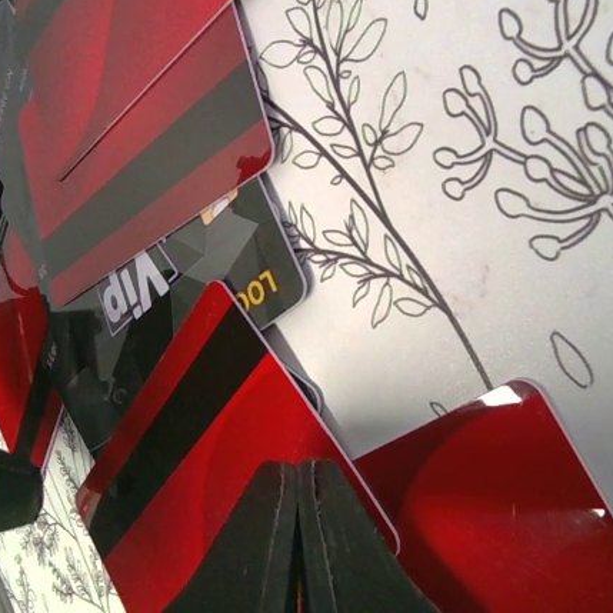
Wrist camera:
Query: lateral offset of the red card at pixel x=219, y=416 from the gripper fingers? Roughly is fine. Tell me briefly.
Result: That's 17 millimeters left.
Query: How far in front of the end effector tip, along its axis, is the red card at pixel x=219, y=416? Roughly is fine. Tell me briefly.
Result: Roughly 20 millimeters.
